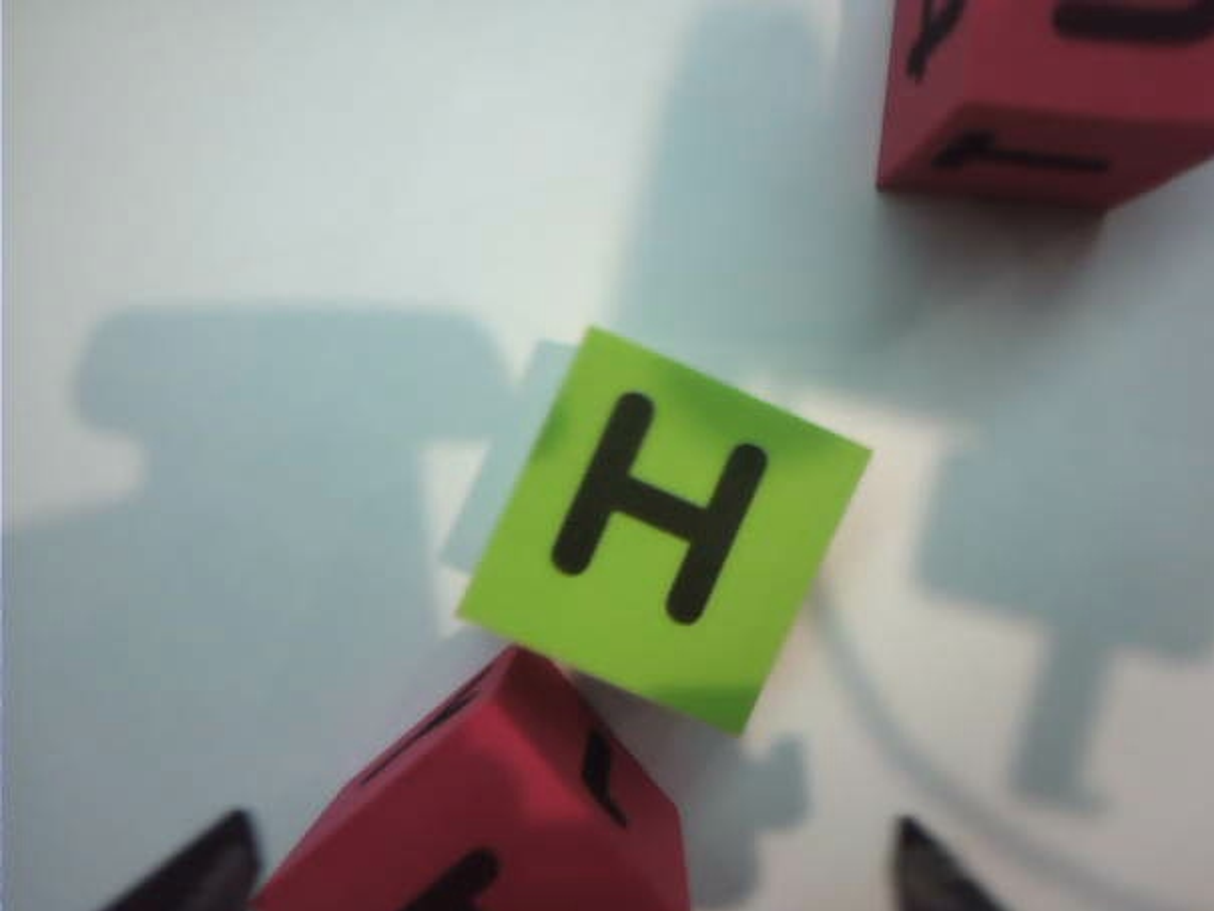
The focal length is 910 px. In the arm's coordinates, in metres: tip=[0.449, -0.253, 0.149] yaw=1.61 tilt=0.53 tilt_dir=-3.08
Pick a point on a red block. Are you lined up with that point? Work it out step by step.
Red block: at (506, 837)
Where the gripper would land: (620, 670)
Gap right in the picture: about -0.015 m
Gap up in the picture: about -0.017 m
Picture right, in the arm's axes = (cos(yaw), sin(yaw)) = (cos(1.61), sin(1.61)) = (-0.039, 0.999)
Picture up, in the arm's axes = (-sin(yaw), cos(yaw)) = (-0.999, -0.039)
Move = gap right * picture right + gap up * picture up = -0.015 * (-0.039, 0.999) + (-0.017) * (-0.999, -0.039) = (0.018, -0.014) m
New position = tip + move = (0.449, -0.253) + (0.018, -0.014) = (0.467, -0.267) m
Length of the move = sqrt(0.018^2 + (-0.014)^2) = 0.023 m
Lined up (within 0.02 m)? 0.023 >= 0.02, so no
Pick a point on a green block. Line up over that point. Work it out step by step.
Green block: at (675, 510)
Where the gripper would land: (620, 670)
Gap right in the picture: about 0.010 m
Gap up in the picture: about 0.036 m
Picture right, in the arm's axes = (cos(yaw), sin(yaw)) = (cos(1.61), sin(1.61)) = (-0.039, 0.999)
Picture up, in the arm's axes = (-sin(yaw), cos(yaw)) = (-0.999, -0.039)
Move = gap right * picture right + gap up * picture up = 0.010 * (-0.039, 0.999) + 0.036 * (-0.999, -0.039) = (-0.036, 0.009) m
New position = tip + move = (0.449, -0.253) + (-0.036, 0.009) = (0.413, -0.244) m
Length of the move = sqrt((-0.036)^2 + 0.009^2) = 0.037 m
Lined up to begin with (within 0.02 m)? 0.037 >= 0.02, so no
